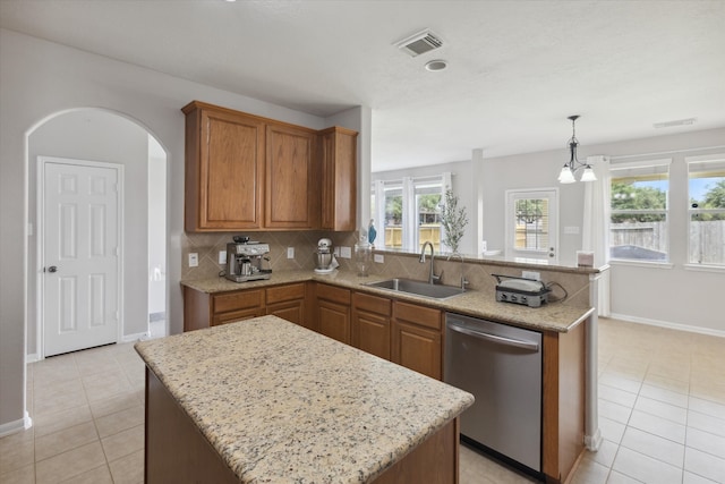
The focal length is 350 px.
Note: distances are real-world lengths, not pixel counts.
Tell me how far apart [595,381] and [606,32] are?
7.24 ft

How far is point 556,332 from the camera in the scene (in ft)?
5.94

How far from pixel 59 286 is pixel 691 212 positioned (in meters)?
7.63

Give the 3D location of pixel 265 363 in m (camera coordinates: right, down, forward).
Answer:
(-0.35, 0.44, 1.26)

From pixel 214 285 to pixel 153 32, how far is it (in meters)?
1.83

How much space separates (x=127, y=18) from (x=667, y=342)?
596cm

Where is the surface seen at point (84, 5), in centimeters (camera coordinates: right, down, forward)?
(-159, -135, 199)

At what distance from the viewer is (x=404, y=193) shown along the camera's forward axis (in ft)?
25.8

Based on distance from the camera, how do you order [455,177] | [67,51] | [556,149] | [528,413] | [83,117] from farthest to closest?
[455,177]
[556,149]
[83,117]
[67,51]
[528,413]

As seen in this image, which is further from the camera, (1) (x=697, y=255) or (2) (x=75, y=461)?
(1) (x=697, y=255)

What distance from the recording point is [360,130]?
368 cm

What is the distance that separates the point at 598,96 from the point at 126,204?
5.17m

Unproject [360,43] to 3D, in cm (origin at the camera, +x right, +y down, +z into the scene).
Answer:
(-1, -135, 238)

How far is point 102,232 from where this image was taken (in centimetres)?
394

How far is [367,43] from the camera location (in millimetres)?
2373

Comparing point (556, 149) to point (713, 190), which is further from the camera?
point (556, 149)

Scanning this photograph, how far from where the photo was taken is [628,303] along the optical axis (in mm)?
5066

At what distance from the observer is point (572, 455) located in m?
2.03

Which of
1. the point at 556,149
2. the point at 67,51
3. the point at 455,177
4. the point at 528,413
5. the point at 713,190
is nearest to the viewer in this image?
the point at 528,413

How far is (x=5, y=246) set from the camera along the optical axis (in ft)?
7.49

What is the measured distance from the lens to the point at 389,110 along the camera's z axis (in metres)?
3.81

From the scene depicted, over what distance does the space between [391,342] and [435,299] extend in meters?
0.53

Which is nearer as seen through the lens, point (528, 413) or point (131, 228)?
point (528, 413)
